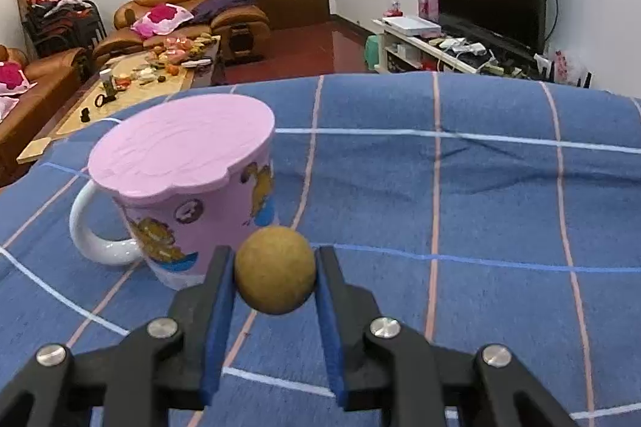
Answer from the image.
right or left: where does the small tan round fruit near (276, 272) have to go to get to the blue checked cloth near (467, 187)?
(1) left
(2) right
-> 2
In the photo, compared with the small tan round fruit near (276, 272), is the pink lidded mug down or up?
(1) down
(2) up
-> 2
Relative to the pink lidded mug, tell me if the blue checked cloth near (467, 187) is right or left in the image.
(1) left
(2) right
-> 2
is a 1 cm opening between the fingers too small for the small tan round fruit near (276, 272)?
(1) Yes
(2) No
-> 1
